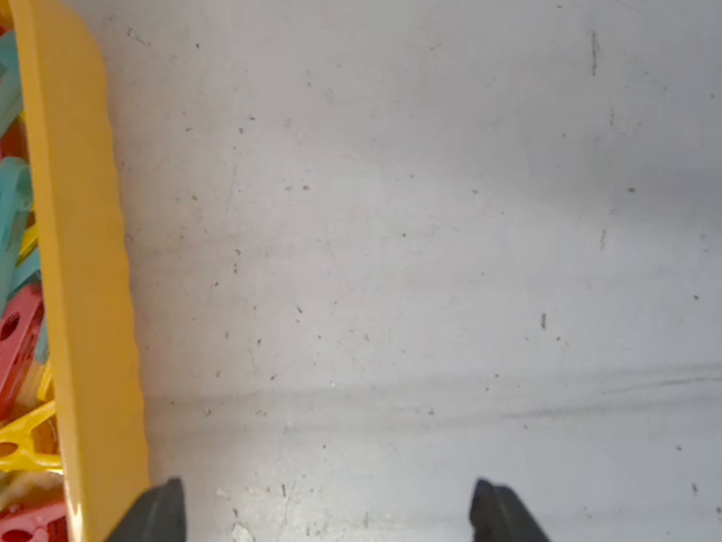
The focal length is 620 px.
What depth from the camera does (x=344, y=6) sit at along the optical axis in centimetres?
21.3

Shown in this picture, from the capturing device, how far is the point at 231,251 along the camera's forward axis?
0.227 metres

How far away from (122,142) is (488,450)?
0.552 ft

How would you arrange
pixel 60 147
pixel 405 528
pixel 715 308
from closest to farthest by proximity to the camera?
pixel 60 147 < pixel 715 308 < pixel 405 528

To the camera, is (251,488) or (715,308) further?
(251,488)

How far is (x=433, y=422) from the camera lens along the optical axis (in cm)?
22.4

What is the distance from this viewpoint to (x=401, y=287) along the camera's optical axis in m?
0.220

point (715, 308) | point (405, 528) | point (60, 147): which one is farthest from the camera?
point (405, 528)

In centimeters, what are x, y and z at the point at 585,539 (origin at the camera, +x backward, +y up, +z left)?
(-22.1, -8.0, -7.3)

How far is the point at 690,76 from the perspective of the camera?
201 millimetres

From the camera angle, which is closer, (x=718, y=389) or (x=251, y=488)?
(x=718, y=389)

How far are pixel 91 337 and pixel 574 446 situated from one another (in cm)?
15.8

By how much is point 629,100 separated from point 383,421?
0.132 meters

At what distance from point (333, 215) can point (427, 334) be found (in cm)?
5.1

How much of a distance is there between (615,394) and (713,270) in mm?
49

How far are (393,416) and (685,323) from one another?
100 mm

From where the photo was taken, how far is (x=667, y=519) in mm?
217

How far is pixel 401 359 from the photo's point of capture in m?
0.223

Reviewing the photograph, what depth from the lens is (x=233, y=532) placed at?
237 millimetres

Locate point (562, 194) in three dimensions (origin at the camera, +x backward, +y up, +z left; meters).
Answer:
(-0.210, 0.025, -0.067)

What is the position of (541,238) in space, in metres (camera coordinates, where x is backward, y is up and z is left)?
(-0.213, 0.011, -0.061)

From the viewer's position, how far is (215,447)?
235mm
